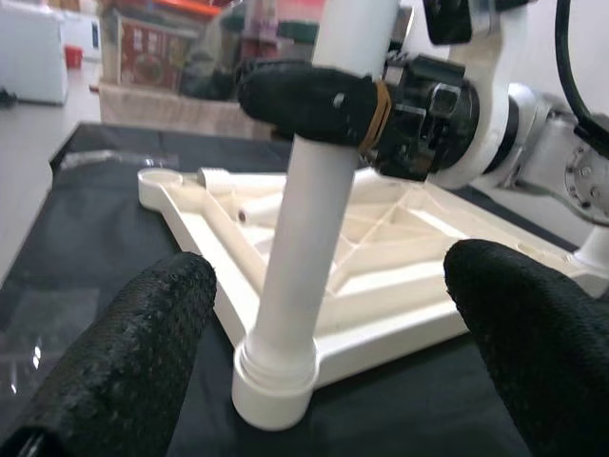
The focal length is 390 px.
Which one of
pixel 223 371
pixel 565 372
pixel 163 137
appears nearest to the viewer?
pixel 565 372

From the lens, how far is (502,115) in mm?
201

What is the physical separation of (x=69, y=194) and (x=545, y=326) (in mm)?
522

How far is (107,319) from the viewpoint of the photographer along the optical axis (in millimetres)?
65

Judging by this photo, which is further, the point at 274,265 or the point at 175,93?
the point at 175,93

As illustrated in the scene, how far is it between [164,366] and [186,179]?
1.553ft

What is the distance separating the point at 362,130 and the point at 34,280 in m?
0.309

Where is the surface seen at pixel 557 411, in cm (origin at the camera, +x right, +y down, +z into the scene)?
(4.1, 3.0, 6.3)

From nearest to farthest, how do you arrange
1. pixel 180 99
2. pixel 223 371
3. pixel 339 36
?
1. pixel 339 36
2. pixel 223 371
3. pixel 180 99

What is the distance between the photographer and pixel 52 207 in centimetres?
43.1

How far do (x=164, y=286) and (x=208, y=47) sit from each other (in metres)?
1.080

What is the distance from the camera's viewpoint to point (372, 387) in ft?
0.992

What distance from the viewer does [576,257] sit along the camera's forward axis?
543 millimetres

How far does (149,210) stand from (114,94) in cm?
64.5

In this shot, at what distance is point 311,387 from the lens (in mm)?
250

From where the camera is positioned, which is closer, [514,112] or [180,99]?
[514,112]

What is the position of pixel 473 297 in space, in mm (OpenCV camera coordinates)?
(38, 16, 88)

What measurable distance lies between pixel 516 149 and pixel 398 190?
393mm

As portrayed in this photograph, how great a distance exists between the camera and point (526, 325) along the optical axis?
0.070 m

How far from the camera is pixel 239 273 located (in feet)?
1.287

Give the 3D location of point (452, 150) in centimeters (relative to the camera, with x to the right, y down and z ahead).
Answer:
(7.6, -4.0, 20.5)

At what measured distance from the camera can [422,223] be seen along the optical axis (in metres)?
0.572
